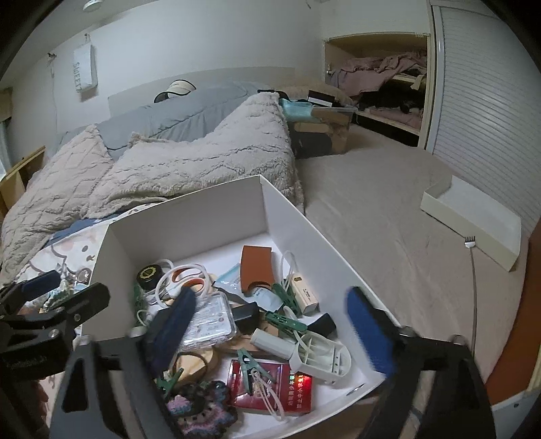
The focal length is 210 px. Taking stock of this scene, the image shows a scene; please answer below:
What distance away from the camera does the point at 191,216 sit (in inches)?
12.22

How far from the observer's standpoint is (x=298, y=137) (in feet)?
2.144

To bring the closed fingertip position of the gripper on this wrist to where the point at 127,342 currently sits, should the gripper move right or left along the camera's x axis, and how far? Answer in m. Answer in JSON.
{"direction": "left", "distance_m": 0.059}

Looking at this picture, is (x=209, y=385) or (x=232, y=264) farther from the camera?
(x=232, y=264)

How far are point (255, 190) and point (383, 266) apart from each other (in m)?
0.253

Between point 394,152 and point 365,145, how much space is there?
13.7 centimetres

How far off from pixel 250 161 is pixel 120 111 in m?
1.023

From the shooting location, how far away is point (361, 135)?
91.3cm

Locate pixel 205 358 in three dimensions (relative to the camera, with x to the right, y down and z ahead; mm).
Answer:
(-74, 138, 192)

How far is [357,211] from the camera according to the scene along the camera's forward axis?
0.452 m

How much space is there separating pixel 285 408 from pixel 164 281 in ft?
0.756

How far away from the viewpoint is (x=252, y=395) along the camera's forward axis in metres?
0.160

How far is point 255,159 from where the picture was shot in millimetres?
430

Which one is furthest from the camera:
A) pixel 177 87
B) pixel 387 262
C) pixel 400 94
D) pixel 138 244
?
pixel 400 94

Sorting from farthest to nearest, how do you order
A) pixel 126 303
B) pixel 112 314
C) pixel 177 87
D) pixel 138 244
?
pixel 177 87, pixel 138 244, pixel 126 303, pixel 112 314

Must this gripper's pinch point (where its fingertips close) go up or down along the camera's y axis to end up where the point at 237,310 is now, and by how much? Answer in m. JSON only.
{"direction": "down", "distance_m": 0.050}

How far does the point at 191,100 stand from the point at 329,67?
38.53 inches

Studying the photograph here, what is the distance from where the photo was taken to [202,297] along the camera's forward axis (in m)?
0.251

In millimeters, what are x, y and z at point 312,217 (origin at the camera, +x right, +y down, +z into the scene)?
(86, -33, 442)

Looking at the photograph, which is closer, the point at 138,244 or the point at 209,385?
the point at 209,385

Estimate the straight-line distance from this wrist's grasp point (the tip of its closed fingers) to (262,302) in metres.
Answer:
0.125

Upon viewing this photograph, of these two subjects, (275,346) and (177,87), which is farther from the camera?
(177,87)

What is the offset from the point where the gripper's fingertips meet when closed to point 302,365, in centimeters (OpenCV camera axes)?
(2.7, 8.8, 3.7)

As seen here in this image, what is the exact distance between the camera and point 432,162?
0.647m

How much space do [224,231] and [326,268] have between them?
7.90 inches

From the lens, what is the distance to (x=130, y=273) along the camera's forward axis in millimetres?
281

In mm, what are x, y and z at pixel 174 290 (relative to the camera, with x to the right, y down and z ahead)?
(-134, 78, 258)
